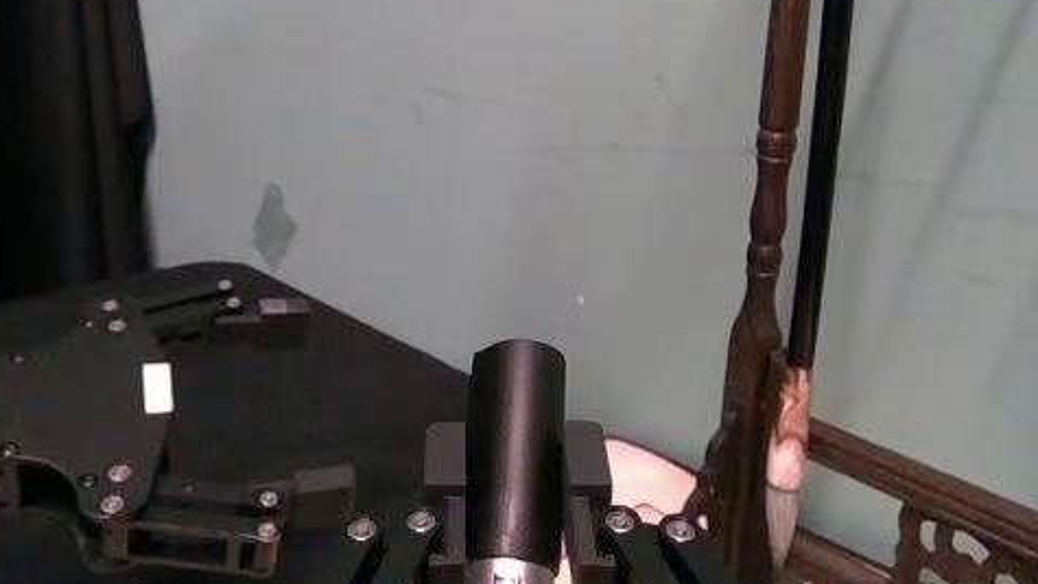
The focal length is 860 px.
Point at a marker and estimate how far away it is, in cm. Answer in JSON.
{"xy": [516, 480], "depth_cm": 15.4}
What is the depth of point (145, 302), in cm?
29.9
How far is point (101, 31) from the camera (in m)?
0.792
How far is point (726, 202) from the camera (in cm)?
41.7
